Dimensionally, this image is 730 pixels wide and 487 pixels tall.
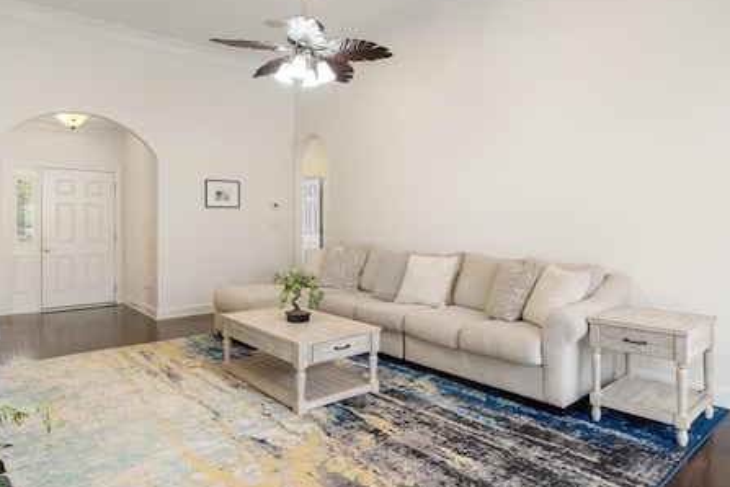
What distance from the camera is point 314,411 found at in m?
3.28

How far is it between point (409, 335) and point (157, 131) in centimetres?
412

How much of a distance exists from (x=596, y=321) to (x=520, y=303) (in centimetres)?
67

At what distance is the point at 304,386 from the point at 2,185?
5922 millimetres

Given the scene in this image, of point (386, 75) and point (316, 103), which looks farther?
point (316, 103)

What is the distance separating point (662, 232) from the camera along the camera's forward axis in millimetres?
3336

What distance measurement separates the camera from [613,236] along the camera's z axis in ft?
11.8

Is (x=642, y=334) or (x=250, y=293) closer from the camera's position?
(x=642, y=334)

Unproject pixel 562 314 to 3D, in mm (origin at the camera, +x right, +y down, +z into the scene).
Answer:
(1238, 440, 3004)

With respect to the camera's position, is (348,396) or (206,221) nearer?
(348,396)

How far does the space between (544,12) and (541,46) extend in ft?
0.93

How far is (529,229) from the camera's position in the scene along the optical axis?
418 cm

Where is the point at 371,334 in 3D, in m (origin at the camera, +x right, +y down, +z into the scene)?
(0.06, 0.64, 3.54)

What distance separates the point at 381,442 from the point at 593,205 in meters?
2.38

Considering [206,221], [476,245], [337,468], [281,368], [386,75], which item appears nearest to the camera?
[337,468]

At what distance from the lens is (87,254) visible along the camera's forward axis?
754 centimetres

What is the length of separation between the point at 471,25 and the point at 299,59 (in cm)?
221

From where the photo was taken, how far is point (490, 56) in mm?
4430

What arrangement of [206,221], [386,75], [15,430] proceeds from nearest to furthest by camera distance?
[15,430] → [386,75] → [206,221]

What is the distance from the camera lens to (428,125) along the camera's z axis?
5097 millimetres

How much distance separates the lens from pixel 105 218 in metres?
7.69

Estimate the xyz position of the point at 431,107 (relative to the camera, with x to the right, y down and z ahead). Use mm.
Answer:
(712, -1432, 5054)

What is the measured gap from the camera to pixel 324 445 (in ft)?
9.19
